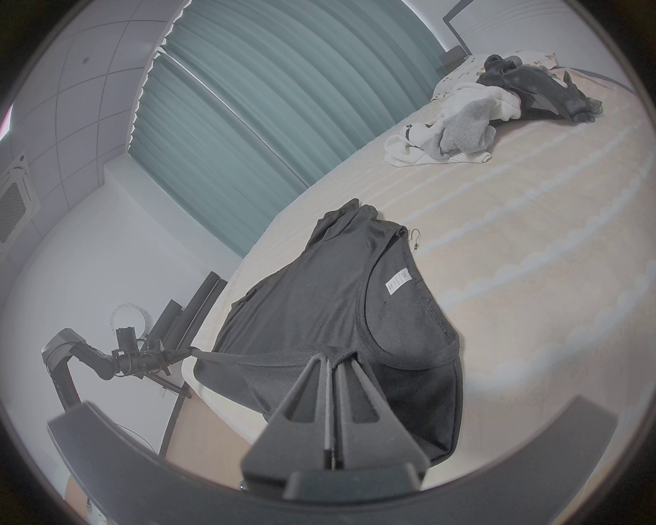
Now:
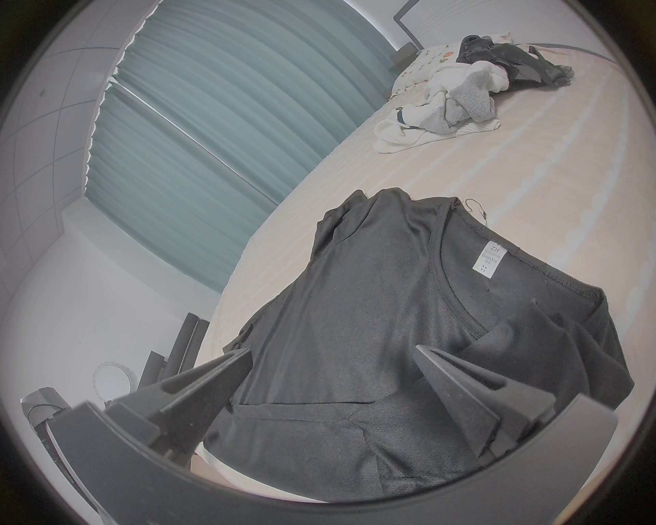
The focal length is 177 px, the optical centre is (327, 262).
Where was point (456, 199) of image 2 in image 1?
[403, 228]
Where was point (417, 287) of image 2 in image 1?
[349, 287]
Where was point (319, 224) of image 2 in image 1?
[319, 221]
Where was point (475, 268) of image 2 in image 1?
[386, 284]
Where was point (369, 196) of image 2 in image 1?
[362, 205]
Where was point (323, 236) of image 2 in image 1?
[318, 232]
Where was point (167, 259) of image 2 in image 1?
[200, 220]
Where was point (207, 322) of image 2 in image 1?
[226, 282]
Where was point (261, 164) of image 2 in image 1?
[298, 147]
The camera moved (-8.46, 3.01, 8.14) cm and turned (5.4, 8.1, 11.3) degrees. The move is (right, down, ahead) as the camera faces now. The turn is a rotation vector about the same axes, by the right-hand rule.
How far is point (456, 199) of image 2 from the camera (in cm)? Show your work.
Match in image 1: (403, 228)
Lens distortion: too large to triangulate
Depth ≈ 17.1 cm
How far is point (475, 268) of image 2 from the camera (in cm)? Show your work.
Match in image 1: (386, 284)
Lens distortion: too large to triangulate
Depth ≈ 13.1 cm
